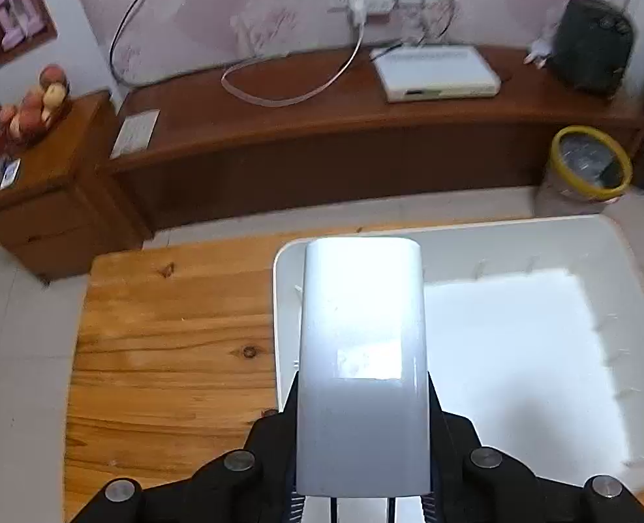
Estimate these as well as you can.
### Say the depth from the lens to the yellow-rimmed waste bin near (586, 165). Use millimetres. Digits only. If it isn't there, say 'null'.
949

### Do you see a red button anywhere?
No

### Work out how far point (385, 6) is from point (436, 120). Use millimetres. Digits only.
425

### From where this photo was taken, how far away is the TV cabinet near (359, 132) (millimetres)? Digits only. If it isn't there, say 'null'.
991

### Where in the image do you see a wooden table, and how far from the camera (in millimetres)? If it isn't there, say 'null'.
(162, 347), 352 mm

